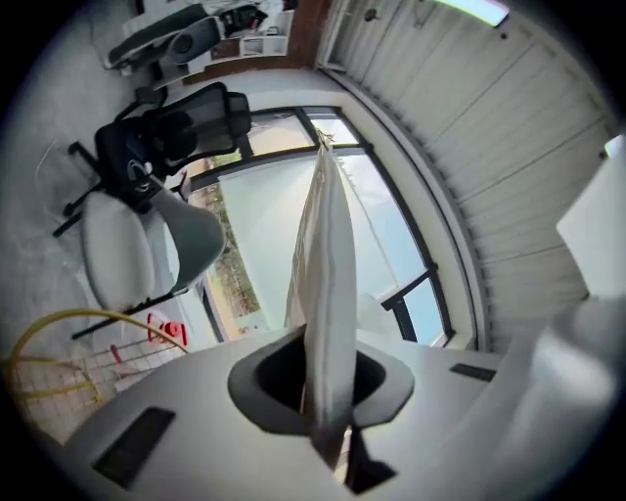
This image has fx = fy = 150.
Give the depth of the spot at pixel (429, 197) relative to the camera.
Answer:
120.6 cm.
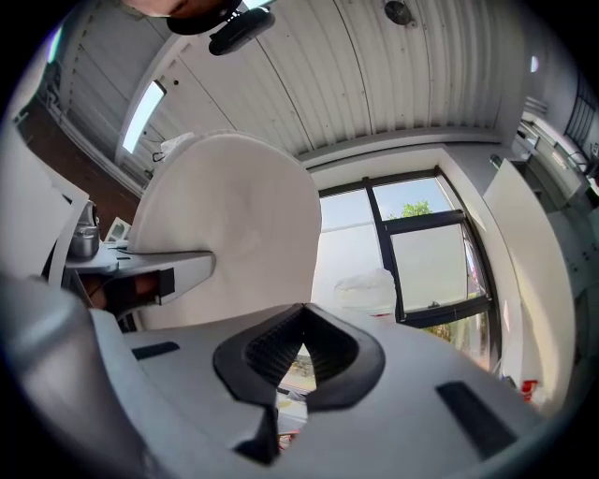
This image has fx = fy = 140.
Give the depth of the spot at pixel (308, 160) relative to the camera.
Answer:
147.6 cm.
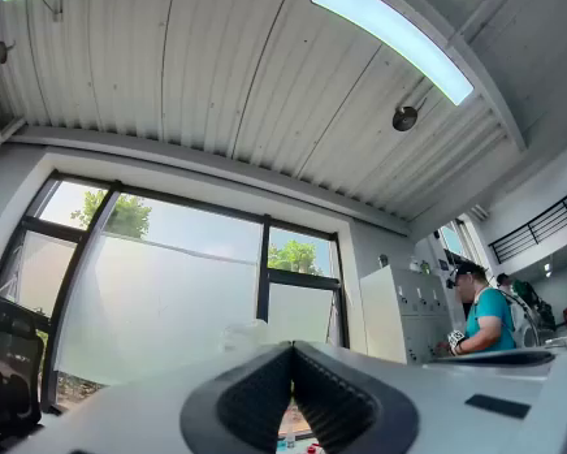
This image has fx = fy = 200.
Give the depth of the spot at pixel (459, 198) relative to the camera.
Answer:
193.3 cm.
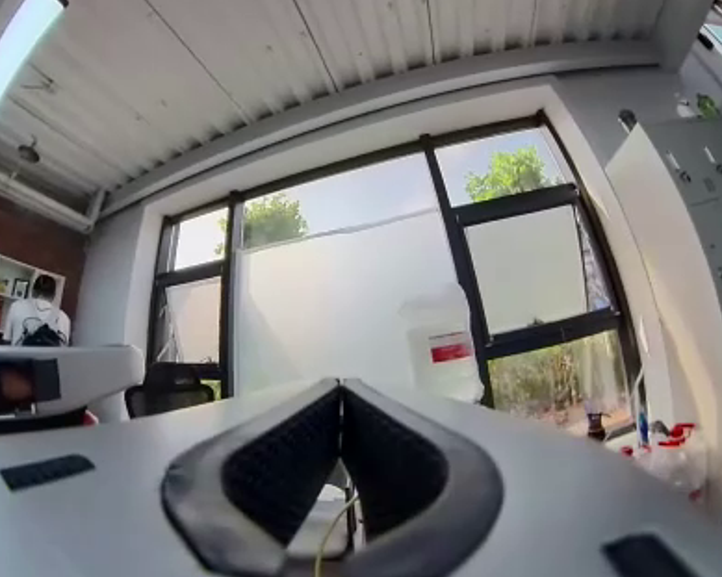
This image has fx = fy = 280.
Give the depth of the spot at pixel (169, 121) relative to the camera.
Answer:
158.8 cm.
